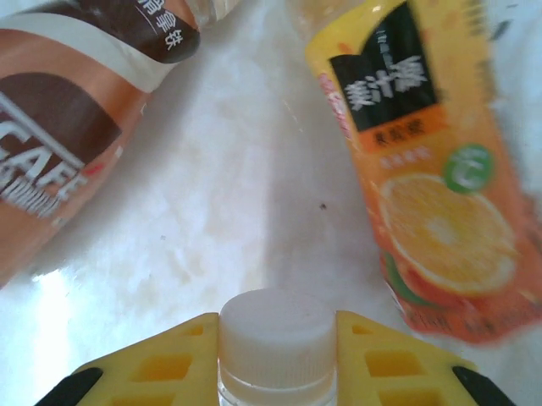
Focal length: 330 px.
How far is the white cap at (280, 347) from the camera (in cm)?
7.1
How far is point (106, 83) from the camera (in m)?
0.102
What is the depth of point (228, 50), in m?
0.145
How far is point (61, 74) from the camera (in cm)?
9.4
